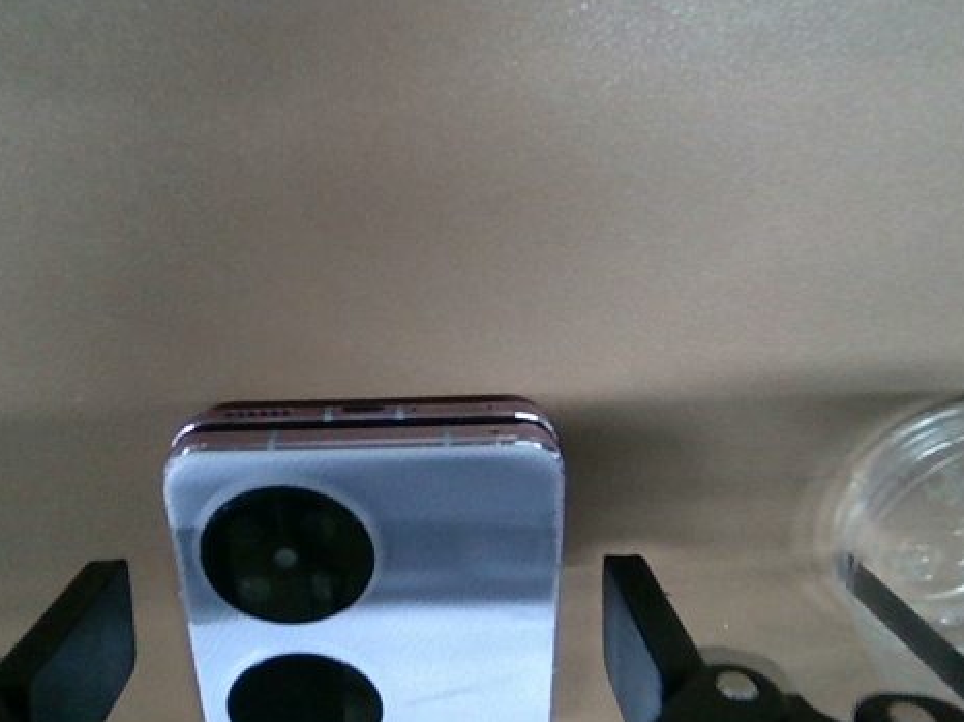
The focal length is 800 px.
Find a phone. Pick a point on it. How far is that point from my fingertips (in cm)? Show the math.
Where the fingertips would meet: pixel (368, 571), depth ~ 16.4 cm
Phone: pixel (367, 545), depth ~ 15.0 cm
Ahead = object depth - fingertip depth = 15.0 - 16.4 = -1.4 cm
Right of the fingertips ~ 0.1 cm
Down from the fingertips ~ -1.0 cm
Straight-line distance = sqrt(ahead**2 + right**2 + down**2) = sqrt((-1.4)**2 + 0.1**2 + (-1.0)**2) = 1.7 cm
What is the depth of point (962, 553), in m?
0.166
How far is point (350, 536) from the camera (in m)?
0.149
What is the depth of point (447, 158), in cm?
13.6
